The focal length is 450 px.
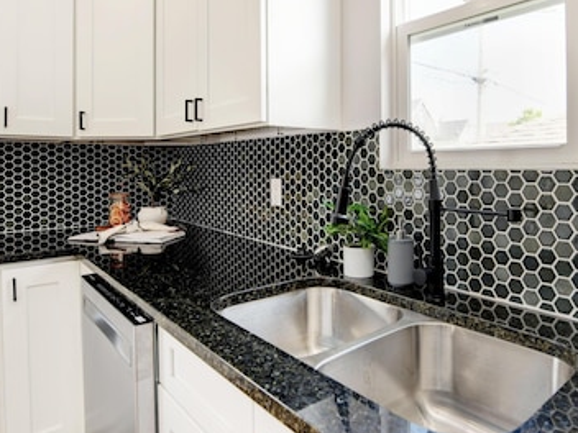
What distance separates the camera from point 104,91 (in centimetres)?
225

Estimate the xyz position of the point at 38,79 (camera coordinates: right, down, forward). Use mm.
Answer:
(-1147, -642, 2161)

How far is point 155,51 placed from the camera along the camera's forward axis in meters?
2.17

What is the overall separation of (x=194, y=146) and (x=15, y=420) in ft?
5.05

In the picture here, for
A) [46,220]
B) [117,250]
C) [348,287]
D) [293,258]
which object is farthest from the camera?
[46,220]

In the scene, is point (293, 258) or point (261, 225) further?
point (261, 225)

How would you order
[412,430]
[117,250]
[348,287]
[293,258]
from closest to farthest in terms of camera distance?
[412,430], [348,287], [293,258], [117,250]

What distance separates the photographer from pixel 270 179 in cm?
196

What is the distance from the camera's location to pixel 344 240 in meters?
1.52

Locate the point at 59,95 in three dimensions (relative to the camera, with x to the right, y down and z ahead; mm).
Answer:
(-1077, -581, 2215)

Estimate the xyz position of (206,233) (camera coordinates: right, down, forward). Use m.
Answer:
(-0.41, 0.08, 2.36)

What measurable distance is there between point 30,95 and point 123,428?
158cm

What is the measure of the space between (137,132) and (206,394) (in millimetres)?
1588

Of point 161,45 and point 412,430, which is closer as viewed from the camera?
point 412,430

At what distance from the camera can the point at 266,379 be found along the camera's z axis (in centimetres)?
76

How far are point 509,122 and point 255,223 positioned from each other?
4.07ft

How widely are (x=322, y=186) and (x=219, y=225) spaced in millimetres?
925

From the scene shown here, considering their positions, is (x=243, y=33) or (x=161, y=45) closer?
(x=243, y=33)

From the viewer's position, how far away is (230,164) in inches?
90.1

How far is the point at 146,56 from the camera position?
2.19 m

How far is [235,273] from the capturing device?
148 centimetres

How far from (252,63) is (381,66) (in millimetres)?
416

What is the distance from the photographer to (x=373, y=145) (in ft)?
4.71
